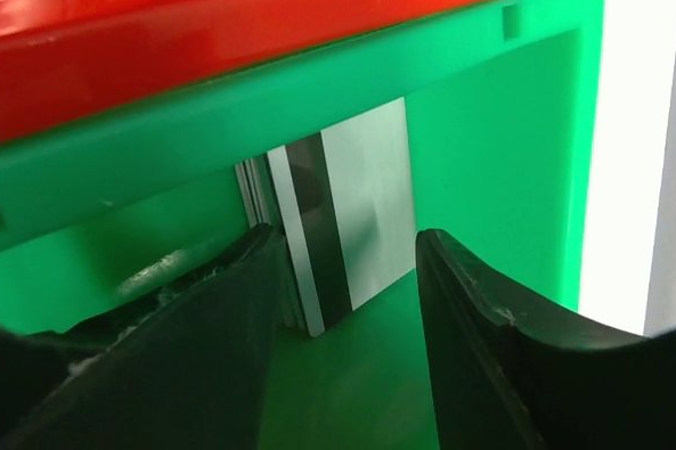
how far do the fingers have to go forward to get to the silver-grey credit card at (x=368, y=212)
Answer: 1.8 centimetres.
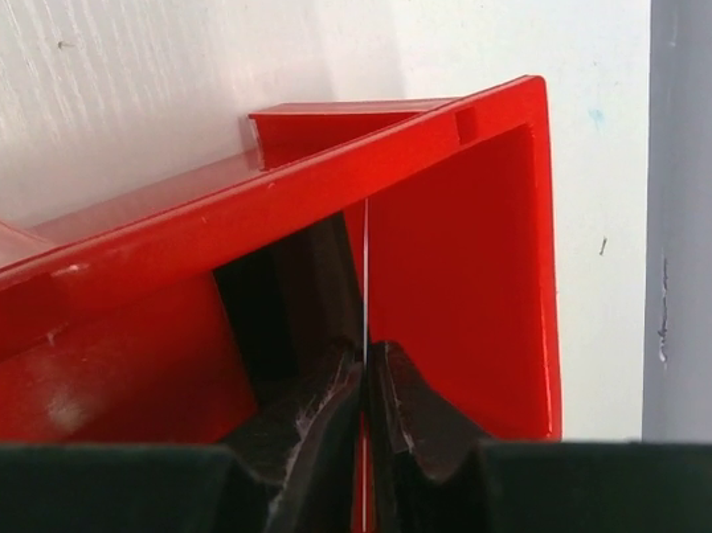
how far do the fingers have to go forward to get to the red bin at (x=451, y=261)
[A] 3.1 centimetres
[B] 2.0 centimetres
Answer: A
